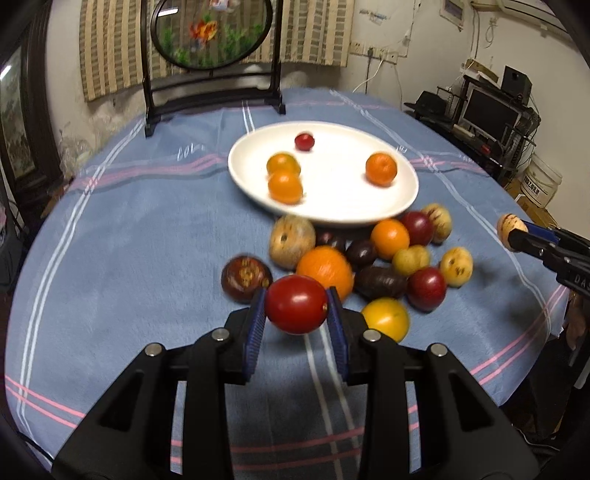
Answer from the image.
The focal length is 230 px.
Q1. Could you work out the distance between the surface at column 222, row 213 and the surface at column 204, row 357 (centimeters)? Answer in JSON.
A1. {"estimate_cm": 19.6}

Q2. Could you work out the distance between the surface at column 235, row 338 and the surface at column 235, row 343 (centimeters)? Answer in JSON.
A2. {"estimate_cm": 0.3}

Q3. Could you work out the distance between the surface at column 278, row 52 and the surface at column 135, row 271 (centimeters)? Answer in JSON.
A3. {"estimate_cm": 58.5}

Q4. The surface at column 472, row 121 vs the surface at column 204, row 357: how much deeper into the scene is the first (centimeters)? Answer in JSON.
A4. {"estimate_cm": 100.9}

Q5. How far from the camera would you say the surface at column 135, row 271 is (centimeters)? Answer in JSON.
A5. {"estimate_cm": 18.2}

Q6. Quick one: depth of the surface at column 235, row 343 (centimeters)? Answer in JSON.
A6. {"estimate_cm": 7.4}

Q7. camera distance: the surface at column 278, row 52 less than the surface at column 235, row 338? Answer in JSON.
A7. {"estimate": false}

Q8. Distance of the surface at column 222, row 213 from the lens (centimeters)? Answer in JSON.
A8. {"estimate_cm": 24.2}

